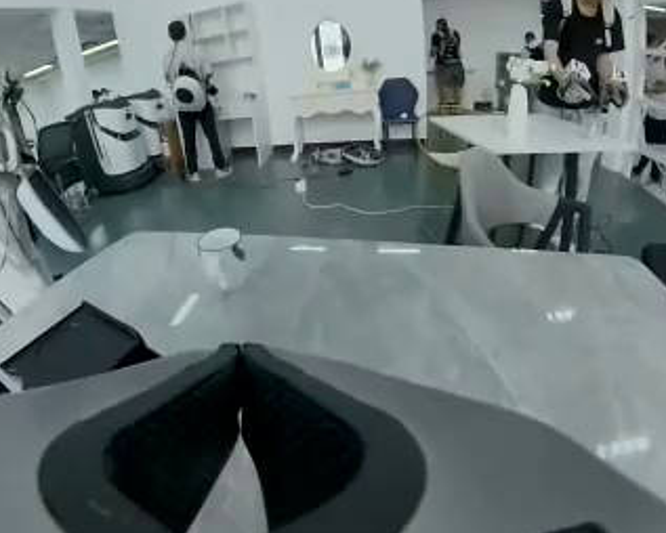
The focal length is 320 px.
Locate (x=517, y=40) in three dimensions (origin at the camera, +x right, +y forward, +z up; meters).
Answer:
(3.471, 4.500, 3.588)

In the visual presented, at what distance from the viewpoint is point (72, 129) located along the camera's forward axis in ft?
7.115

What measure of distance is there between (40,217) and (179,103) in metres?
1.990

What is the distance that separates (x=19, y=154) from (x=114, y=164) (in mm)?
2403

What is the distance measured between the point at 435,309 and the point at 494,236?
108.4 centimetres

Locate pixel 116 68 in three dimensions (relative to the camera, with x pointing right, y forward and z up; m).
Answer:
(-3.734, 3.951, 3.459)

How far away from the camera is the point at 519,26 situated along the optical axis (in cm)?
433.3

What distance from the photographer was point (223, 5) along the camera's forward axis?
8.514ft

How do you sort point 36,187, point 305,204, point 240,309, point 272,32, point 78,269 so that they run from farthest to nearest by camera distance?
1. point 272,32
2. point 305,204
3. point 36,187
4. point 78,269
5. point 240,309

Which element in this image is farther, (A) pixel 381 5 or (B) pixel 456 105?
(B) pixel 456 105

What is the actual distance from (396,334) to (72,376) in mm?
420

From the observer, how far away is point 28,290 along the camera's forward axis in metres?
0.926

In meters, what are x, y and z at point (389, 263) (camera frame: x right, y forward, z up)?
(0.103, 0.600, 0.005)

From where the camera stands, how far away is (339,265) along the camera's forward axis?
600 millimetres

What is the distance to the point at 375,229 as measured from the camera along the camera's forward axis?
2.169 metres

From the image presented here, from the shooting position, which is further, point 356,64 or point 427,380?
point 356,64

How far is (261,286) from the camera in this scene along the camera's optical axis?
1.820 feet

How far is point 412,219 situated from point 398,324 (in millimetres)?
1888

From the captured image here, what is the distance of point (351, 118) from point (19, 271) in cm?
343.1

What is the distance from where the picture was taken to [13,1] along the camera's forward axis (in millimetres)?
1316

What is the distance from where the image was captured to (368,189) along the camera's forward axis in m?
2.685

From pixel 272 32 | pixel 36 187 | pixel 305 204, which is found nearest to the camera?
pixel 36 187
